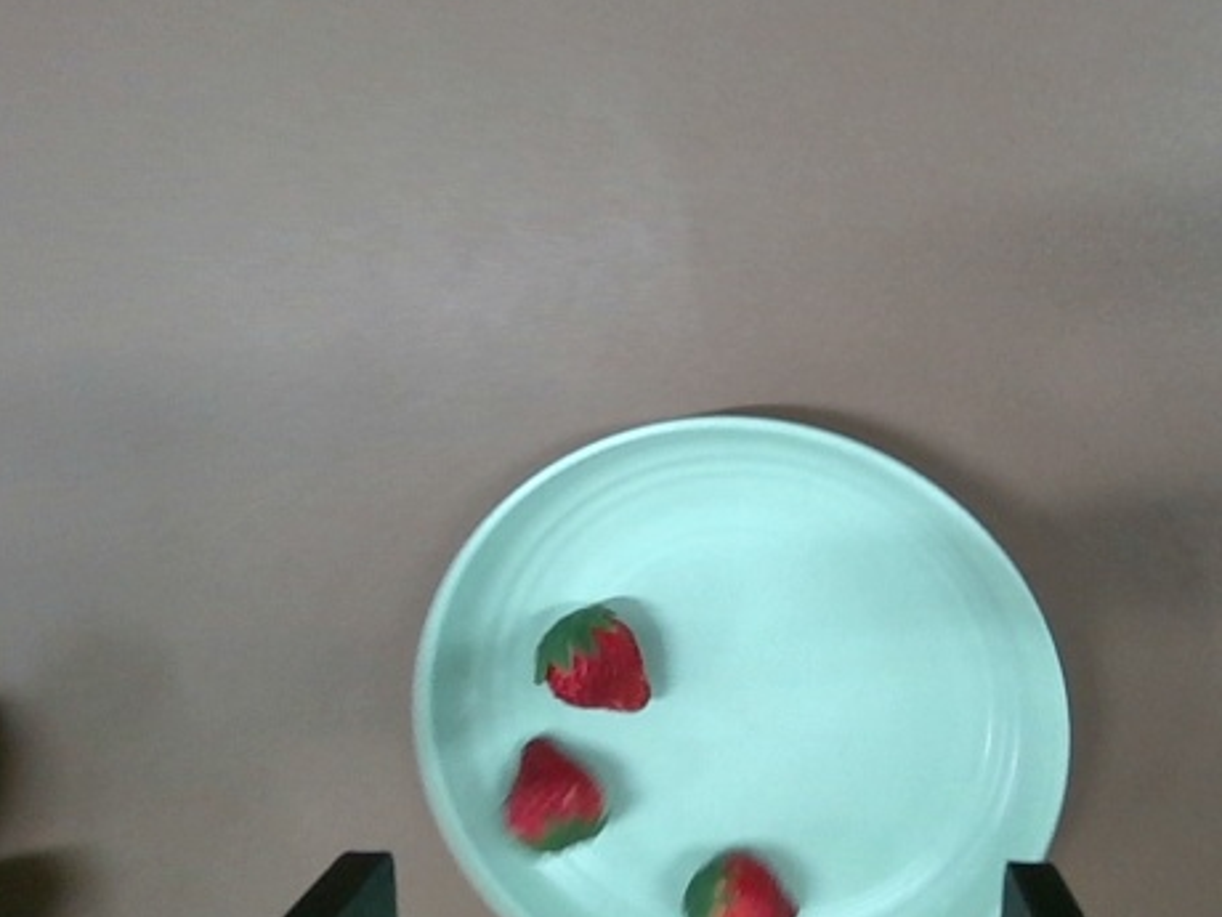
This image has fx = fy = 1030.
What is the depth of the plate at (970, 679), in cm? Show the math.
Physical span ~ 19.9 cm
Edges: (413, 722), (1069, 722)
Span in the image = 1069 - 413 = 656 px
Distance from the camera = focal length * physical span / span in the image = 1030 * 19.9 / 656 = 31.2 cm
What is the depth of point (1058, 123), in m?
0.282
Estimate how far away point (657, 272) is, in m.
0.304
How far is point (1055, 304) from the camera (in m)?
0.294
